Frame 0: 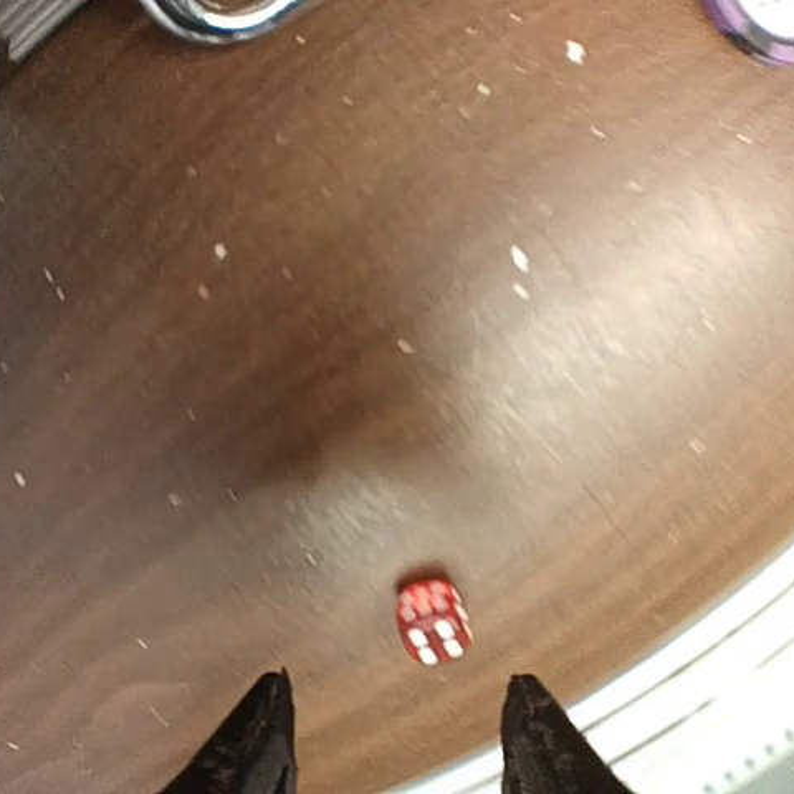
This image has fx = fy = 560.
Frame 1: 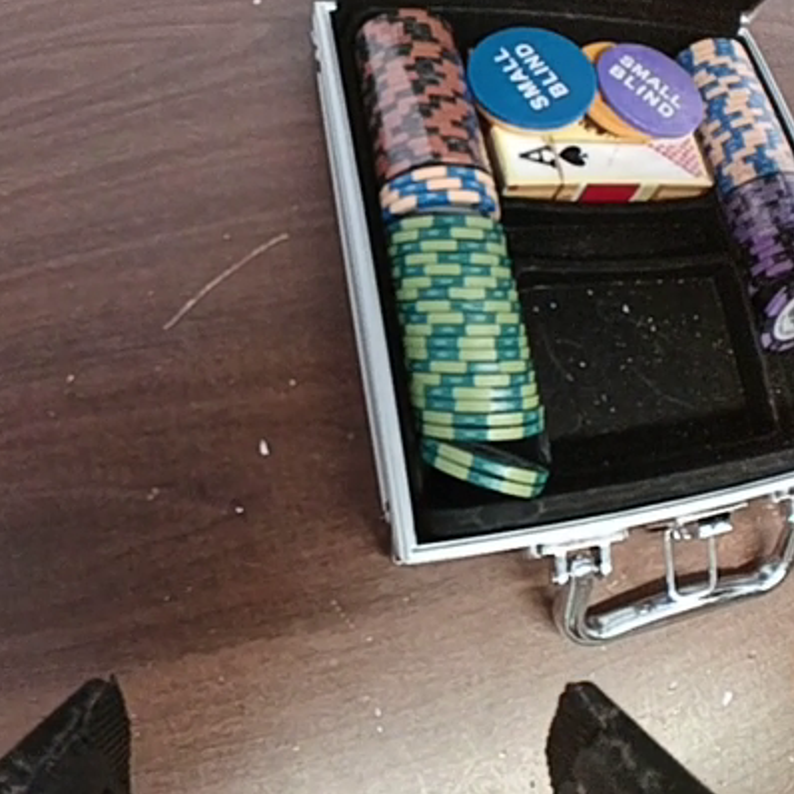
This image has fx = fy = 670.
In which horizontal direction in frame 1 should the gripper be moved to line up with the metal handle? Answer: Right.
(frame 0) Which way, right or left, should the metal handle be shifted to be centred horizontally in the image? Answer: Right.
